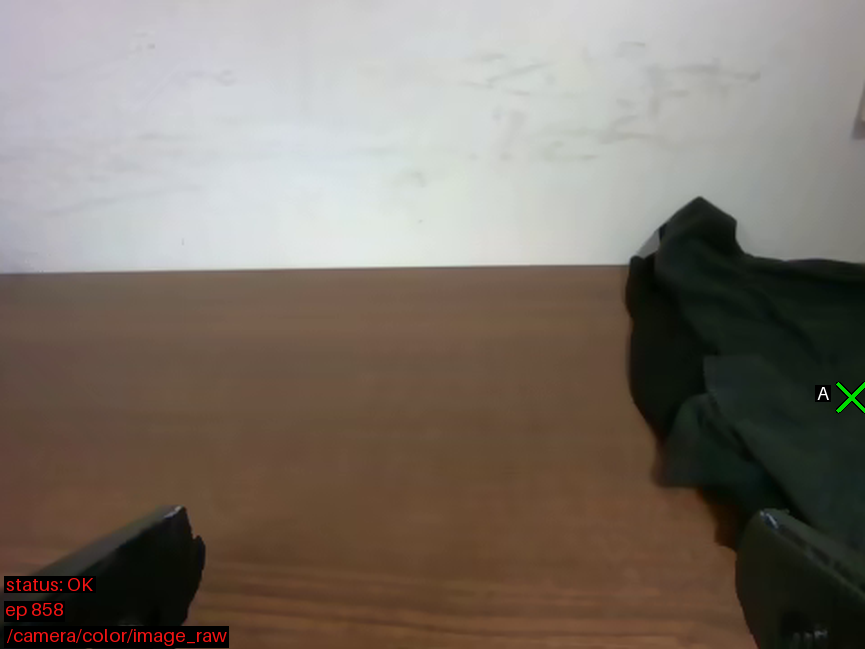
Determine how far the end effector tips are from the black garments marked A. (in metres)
0.359 m
